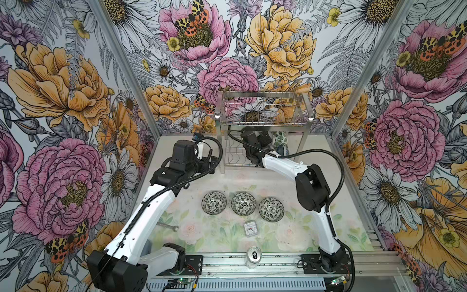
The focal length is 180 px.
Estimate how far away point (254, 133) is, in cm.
77.3
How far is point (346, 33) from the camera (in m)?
0.826
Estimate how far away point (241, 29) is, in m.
0.806
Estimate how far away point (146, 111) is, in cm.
108.0
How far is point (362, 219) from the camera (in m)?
0.900
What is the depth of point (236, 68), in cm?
93.3
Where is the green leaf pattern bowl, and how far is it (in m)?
(279, 137), 1.141 m
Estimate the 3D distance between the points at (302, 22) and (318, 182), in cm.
68.3
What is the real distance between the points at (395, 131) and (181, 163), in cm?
89.2
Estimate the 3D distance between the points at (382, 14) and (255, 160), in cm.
81.0
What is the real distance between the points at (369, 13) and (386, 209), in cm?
85.5
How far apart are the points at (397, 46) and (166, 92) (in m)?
1.102
